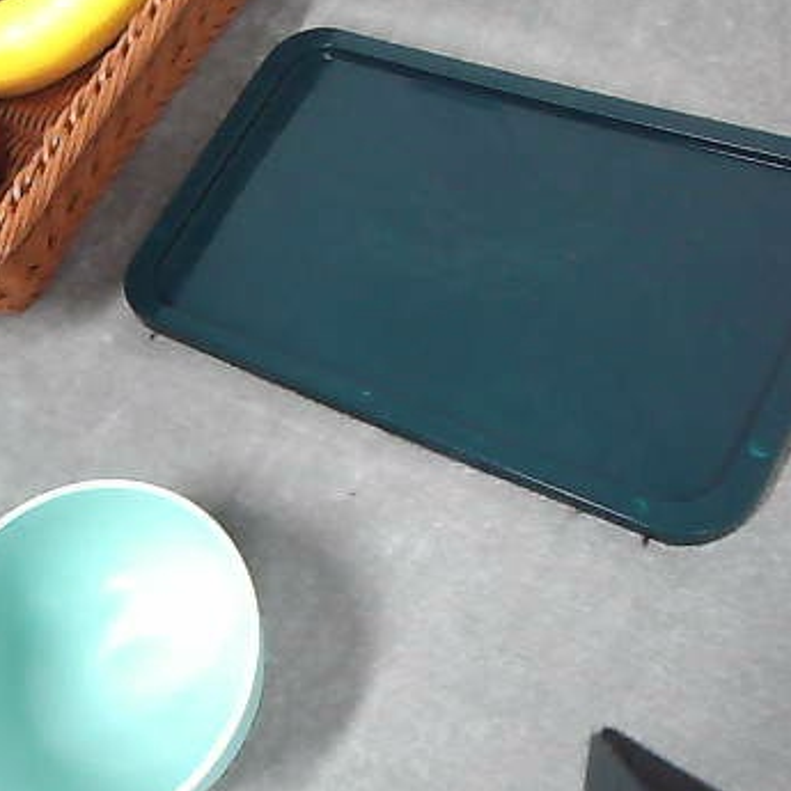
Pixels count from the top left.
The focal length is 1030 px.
Would reaching the dark teal tray at 590,292 require the gripper fingertips to move farther than 530 millimeters in a straight line?
Nope
Would the gripper's fingertips need to travel more than 700 millimeters in a straight line to reach the teal bowl at 85,686?
Nope
